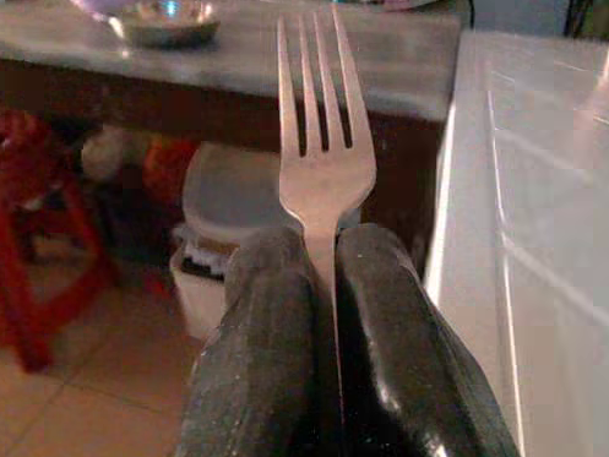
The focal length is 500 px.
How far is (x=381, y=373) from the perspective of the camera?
0.201 ft

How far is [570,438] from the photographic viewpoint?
15.6cm

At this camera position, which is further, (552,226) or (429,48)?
(429,48)

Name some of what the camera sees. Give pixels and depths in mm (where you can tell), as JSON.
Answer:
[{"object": "metal fork", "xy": [319, 141], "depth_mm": 123}, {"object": "steel bowl", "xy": [164, 22]}]

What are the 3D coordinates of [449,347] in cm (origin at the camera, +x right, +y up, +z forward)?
(1.8, -1.5, 6.5)

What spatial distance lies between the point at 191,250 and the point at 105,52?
18.73 inches

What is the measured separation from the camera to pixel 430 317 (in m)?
0.07

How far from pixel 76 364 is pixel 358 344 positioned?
3.488 feet

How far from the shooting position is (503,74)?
0.48 meters

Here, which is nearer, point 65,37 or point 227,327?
point 227,327

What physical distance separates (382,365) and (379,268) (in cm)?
1.9

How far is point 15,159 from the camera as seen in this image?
2.724 ft

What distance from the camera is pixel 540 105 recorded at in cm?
40.8

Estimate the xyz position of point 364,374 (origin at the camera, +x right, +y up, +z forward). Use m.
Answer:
(0.008, -0.019, 0.065)

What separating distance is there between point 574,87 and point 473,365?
0.47 m

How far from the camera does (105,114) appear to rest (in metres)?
0.53

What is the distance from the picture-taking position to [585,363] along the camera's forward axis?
7.12 inches

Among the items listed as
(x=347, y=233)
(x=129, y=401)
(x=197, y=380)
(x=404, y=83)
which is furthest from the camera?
(x=129, y=401)
